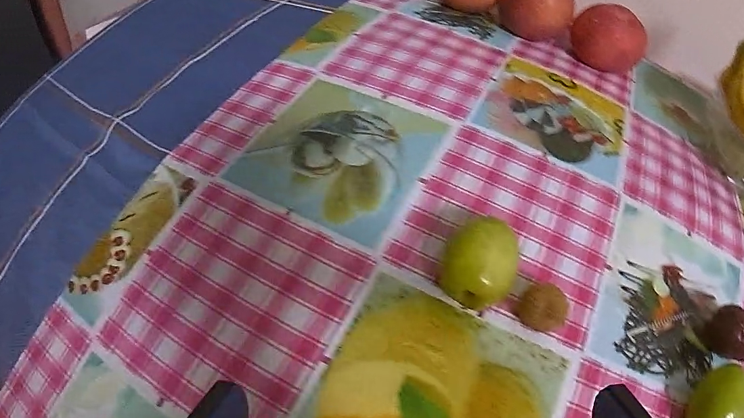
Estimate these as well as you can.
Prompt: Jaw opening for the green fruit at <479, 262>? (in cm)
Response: 3.7 cm.

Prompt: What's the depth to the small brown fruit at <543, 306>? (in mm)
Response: 197 mm.

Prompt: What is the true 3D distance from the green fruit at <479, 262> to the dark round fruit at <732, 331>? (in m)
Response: 0.167 m.

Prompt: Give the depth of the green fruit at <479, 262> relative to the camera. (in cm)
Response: 19.0 cm.

